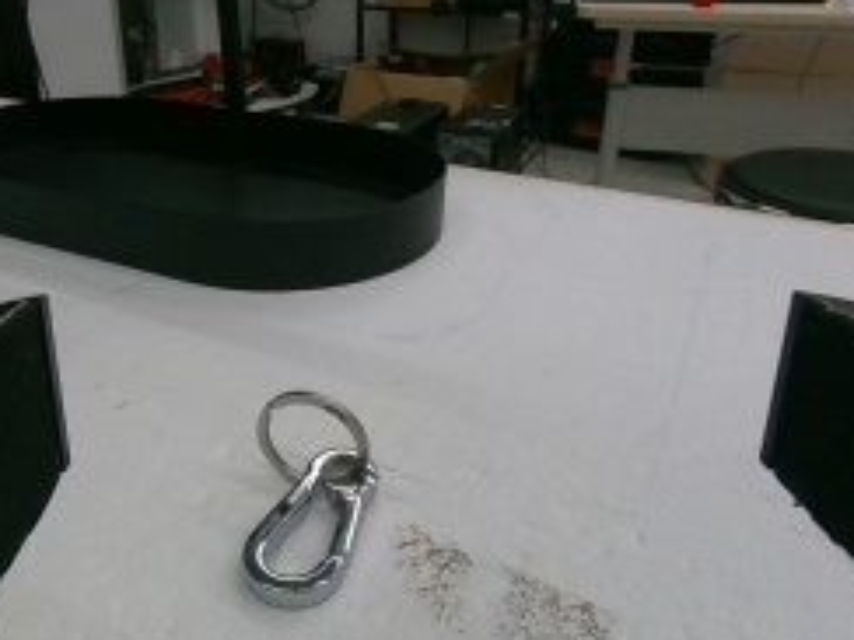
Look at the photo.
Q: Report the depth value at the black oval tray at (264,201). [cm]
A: 39.9cm
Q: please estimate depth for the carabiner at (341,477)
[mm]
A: 193mm
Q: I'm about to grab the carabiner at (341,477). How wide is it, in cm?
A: 2.0cm
